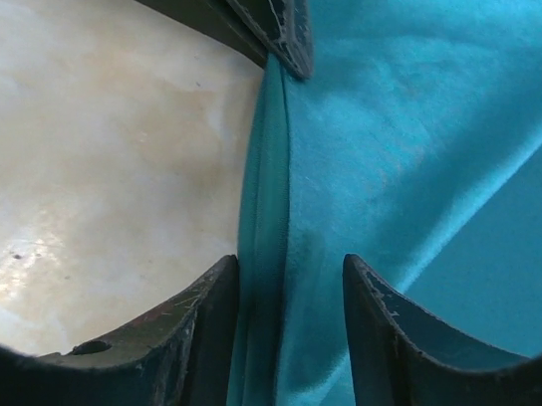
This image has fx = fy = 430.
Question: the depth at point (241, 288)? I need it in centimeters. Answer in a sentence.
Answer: In camera coordinates, point (241, 288) has a depth of 16.2 cm.

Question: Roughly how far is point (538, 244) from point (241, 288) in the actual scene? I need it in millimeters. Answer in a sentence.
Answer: Measured in 3D, the distance from point (538, 244) to point (241, 288) is 156 mm.

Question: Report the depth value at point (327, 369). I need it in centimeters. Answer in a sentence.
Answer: Along the camera's viewing axis, point (327, 369) is 16.8 cm out.

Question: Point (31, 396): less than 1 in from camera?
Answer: no

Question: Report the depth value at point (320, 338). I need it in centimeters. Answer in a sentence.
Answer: From where the picture was taken, point (320, 338) is about 16.8 cm away.

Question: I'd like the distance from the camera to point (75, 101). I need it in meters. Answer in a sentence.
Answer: The camera is separated from point (75, 101) by 0.146 m.

